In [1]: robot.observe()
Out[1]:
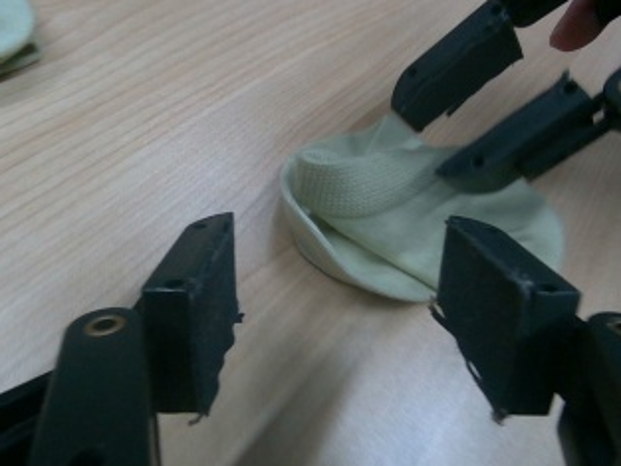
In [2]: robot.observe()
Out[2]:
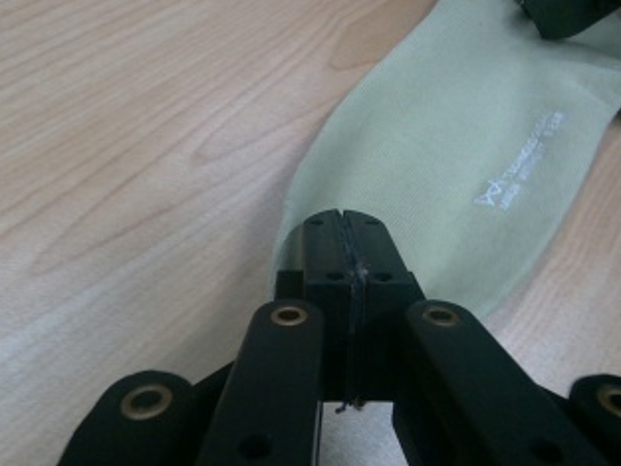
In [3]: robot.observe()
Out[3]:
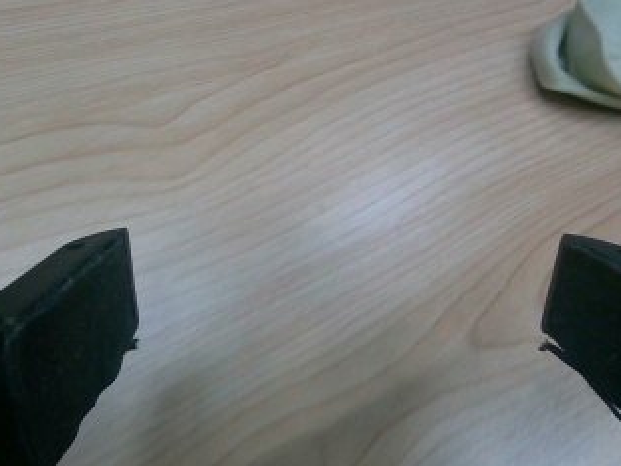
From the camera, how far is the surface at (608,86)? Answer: about 186 mm
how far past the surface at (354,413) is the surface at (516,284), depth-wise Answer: about 27 mm
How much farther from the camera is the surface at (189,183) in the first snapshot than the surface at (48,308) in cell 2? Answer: 51 mm
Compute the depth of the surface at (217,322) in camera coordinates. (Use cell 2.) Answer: about 102 mm
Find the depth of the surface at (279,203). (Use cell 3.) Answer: about 145 mm
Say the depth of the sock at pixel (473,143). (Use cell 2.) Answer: about 138 mm
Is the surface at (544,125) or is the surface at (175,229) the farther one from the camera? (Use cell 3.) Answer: the surface at (544,125)
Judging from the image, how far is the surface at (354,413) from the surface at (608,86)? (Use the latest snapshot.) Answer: about 176 mm
